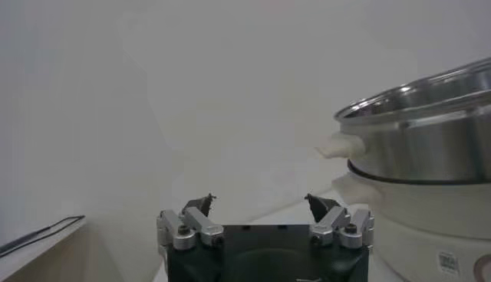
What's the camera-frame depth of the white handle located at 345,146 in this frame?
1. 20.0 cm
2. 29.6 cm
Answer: 2
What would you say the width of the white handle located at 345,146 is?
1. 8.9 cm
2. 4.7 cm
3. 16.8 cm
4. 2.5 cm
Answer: 2
